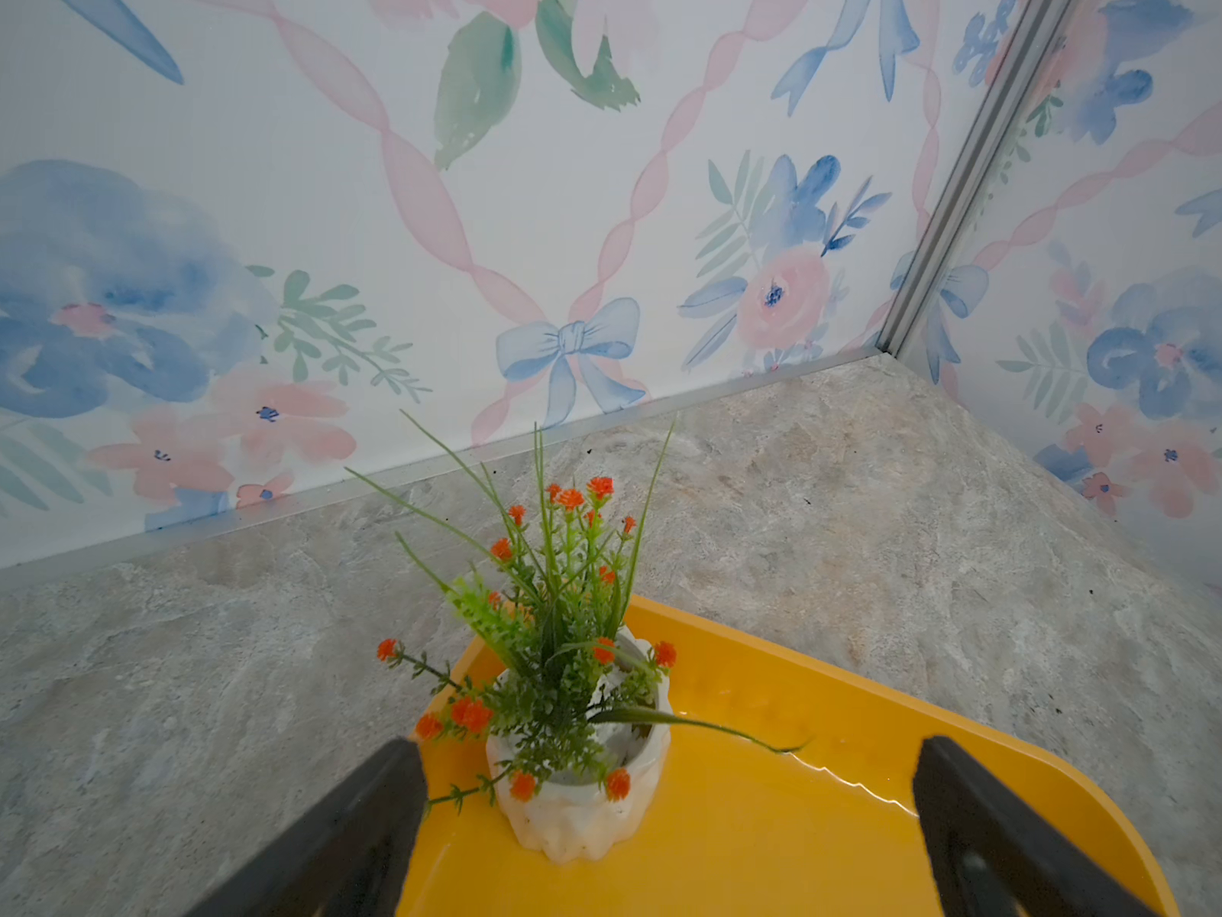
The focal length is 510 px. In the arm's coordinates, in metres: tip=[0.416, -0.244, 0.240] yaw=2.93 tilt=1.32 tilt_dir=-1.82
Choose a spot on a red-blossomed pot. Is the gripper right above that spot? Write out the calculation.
Red-blossomed pot: pixel (567, 823)
Spot straight below the gripper: below the picture
Offset right in the picture ≈ -0.023 m
Offset up in the picture ≈ 0.036 m
Picture right, in the arm's axes = (cos(yaw), sin(yaw)) = (cos(2.93), sin(2.93)) = (-0.978, 0.210)
Picture up, in the arm's axes = (-sin(yaw), cos(yaw)) = (-0.210, -0.978)
Move = offset right × picture right + offset up × picture up = -0.023 × (-0.978, 0.210) + 0.036 × (-0.210, -0.978) = (0.015, -0.040) m
New position = tip + move = (0.416, -0.244) + (0.015, -0.040) = (0.431, -0.284) m
Distance to move = √(0.015² + (-0.040)²) = 0.043 m
Lined up (within 0.02 m)? 0.043 ≥ 0.02, so no
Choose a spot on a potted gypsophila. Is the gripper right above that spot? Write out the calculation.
Potted gypsophila: pixel (572, 717)
Spot straight below the gripper: below the picture
Offset right in the picture ≈ -0.024 m
Offset up in the picture ≈ 0.049 m
Picture right, in the arm's axes = (cos(yaw), sin(yaw)) = (cos(2.93), sin(2.93)) = (-0.978, 0.210)
Picture up, in the arm's axes = (-sin(yaw), cos(yaw)) = (-0.210, -0.978)
Move = offset right × picture right + offset up × picture up = -0.024 × (-0.978, 0.210) + 0.049 × (-0.210, -0.978) = (0.013, -0.053) m
New position = tip + move = (0.416, -0.244) + (0.013, -0.053) = (0.429, -0.297) m
Distance to move = √(0.013² + (-0.053)²) = 0.055 m
Lined up (within 0.02 m)? 0.055 ≥ 0.02, so no
